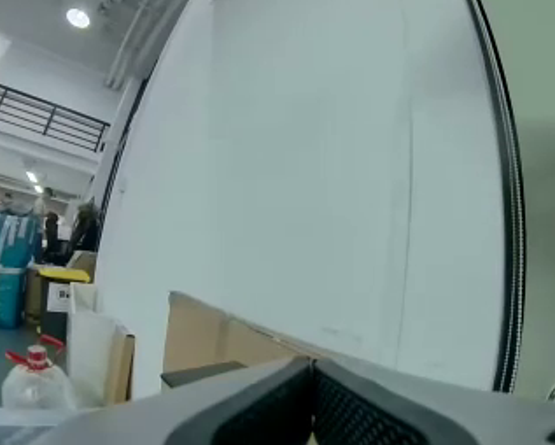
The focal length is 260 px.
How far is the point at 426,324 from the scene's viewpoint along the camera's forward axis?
214 mm

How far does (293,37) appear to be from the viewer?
57.6cm

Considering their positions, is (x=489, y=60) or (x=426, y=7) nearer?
(x=489, y=60)

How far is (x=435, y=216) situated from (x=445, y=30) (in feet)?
0.837

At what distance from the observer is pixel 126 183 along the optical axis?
5.606ft

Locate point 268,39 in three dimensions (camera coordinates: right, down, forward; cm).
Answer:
(-3.6, -52.5, 67.9)

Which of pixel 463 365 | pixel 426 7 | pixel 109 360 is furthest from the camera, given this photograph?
pixel 109 360

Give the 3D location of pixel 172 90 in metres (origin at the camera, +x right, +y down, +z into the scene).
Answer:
(-0.605, -0.745, 1.388)

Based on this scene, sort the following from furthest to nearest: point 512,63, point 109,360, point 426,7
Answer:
point 109,360 → point 512,63 → point 426,7

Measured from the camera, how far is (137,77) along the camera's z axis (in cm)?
583.2

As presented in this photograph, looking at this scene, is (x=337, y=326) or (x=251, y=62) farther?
(x=251, y=62)

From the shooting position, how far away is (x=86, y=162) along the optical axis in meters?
5.478

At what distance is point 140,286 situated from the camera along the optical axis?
3.094 ft

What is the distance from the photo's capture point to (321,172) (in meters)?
0.391

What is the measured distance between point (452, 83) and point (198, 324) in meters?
0.596

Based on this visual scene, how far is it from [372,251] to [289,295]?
0.145 metres

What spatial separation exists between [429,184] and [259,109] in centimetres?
45.5

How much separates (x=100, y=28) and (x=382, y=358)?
7.393 m

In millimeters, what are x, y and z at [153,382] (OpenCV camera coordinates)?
(-388, 478, 698)

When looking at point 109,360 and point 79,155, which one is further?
point 79,155

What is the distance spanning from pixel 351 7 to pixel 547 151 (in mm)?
459

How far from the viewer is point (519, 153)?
329 millimetres

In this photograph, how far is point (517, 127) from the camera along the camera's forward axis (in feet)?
1.103
